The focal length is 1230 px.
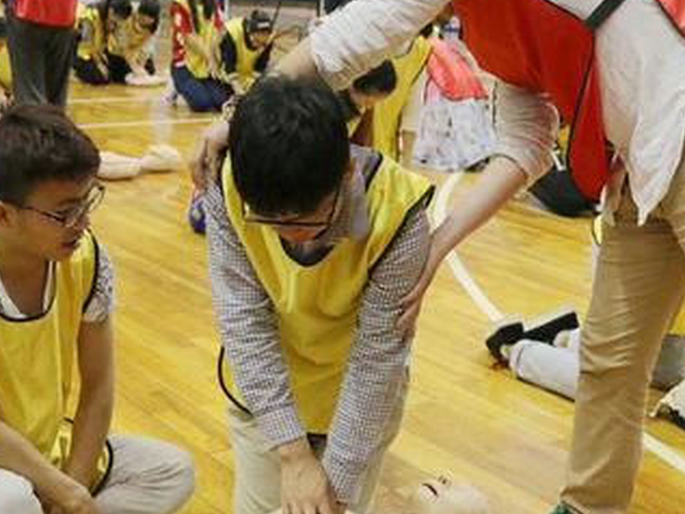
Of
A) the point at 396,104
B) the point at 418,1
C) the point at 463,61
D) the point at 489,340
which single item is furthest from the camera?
the point at 463,61

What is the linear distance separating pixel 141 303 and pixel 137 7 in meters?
5.95

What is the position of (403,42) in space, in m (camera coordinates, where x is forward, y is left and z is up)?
(1.79, -0.09, 0.31)

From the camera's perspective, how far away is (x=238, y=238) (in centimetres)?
198

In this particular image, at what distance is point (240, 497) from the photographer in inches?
90.7

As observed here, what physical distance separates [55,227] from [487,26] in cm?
75

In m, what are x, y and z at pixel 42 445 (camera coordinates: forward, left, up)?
(2.16, 0.53, -0.33)

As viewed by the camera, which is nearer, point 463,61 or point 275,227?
point 275,227

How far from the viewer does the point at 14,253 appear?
6.64ft

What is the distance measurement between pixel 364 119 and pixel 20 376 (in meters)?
2.35

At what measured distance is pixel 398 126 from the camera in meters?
4.87

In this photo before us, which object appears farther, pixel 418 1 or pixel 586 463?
pixel 586 463

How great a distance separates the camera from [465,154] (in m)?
6.27

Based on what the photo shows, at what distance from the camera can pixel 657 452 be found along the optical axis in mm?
2879

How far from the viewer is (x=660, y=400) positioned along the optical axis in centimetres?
317

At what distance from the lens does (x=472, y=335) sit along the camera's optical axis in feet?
12.1

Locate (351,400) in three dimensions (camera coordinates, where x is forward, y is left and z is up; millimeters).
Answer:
(1991, -14, -234)

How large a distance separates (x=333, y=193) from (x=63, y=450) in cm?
84

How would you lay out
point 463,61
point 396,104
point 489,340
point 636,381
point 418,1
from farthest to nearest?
point 463,61, point 396,104, point 489,340, point 636,381, point 418,1

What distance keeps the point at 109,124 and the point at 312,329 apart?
541 cm

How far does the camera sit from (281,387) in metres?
2.00

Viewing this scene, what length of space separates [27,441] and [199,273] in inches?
86.8

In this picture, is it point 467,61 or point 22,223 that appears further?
point 467,61
